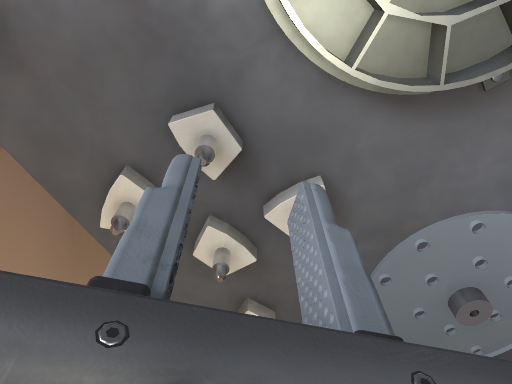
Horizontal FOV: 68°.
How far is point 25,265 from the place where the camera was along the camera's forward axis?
1.312 ft

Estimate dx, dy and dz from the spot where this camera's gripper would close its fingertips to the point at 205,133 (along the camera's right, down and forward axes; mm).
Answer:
(-43, -53, 199)

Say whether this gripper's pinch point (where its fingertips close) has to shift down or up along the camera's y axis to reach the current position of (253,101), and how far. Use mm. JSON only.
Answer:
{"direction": "up", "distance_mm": 85}

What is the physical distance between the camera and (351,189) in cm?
40.8

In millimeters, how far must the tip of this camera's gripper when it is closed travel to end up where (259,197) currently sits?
259

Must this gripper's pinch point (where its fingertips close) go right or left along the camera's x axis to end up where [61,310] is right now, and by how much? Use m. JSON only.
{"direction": "left", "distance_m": 0.025}

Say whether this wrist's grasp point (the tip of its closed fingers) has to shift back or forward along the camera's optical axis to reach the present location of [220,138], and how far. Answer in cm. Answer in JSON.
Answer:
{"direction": "forward", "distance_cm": 20.1}

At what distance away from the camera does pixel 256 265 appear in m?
0.458

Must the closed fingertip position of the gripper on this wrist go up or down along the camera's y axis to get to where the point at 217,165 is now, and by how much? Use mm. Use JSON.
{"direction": "up", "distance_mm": 25}

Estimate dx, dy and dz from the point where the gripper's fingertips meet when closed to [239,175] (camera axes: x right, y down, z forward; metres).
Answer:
(-0.013, -0.017, 0.245)

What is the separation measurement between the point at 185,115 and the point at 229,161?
5.9 cm

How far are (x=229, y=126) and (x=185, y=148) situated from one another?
0.152 ft

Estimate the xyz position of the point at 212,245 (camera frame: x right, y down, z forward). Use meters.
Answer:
(-0.047, 0.058, 0.414)

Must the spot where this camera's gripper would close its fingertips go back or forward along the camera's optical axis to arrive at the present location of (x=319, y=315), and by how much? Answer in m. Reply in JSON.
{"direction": "back", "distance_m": 0.052}

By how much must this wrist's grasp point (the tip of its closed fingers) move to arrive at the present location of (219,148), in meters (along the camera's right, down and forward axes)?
(-0.031, -0.040, 0.206)

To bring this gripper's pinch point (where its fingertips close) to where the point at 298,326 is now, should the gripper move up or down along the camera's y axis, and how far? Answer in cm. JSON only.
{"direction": "down", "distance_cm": 2.4}

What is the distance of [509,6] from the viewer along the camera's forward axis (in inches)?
11.79

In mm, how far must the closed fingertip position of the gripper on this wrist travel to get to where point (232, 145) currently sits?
210

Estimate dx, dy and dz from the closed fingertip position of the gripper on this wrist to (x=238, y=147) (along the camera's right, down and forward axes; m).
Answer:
(-0.013, -0.041, 0.206)

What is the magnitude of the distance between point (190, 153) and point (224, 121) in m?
0.044
